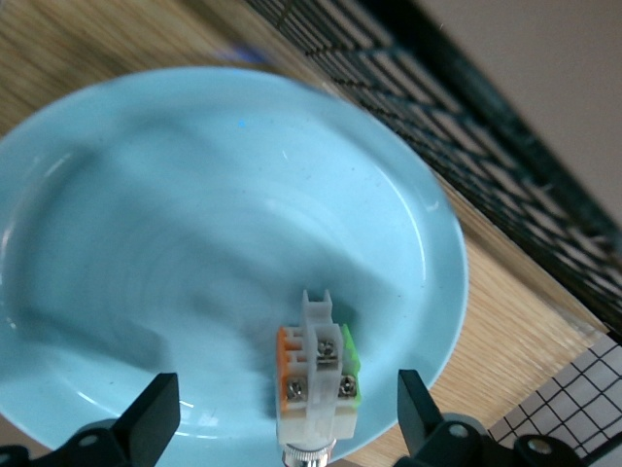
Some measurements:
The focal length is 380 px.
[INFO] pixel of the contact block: (313,375)
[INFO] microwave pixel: No microwave in this image.
